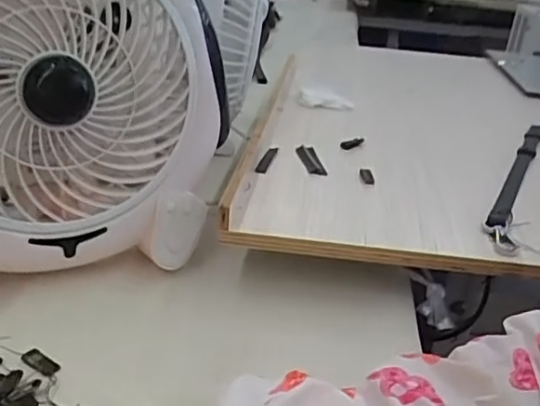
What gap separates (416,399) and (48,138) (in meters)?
0.27

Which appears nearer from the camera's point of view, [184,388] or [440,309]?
[184,388]

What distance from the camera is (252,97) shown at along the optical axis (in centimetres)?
102.0

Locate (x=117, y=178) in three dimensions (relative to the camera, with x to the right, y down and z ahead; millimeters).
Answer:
(-104, -17, 418)

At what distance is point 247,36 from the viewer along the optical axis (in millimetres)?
598

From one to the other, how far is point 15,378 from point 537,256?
339mm

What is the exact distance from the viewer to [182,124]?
1.426 feet

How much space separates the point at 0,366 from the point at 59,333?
0.04 meters

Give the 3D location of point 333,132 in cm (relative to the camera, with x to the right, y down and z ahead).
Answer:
(7.9, -8.8, 76.2)

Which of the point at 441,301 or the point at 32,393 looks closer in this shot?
the point at 32,393

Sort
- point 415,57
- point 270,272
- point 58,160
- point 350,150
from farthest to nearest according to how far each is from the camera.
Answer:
point 415,57 > point 350,150 > point 270,272 > point 58,160

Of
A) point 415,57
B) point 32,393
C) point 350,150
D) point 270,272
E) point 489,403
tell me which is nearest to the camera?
point 489,403

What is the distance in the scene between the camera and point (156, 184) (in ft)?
1.43

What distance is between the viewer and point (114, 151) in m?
0.41

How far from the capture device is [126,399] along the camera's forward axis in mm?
339

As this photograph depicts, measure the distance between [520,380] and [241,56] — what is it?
406 mm

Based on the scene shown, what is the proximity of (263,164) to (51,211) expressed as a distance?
0.682ft

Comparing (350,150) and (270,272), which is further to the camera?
(350,150)

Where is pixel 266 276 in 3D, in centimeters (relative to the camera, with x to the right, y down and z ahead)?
(-0.3, 5.2, 43.6)

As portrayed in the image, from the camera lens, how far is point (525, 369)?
27.6 centimetres

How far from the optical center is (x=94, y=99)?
1.261ft

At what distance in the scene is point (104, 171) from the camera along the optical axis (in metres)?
0.41
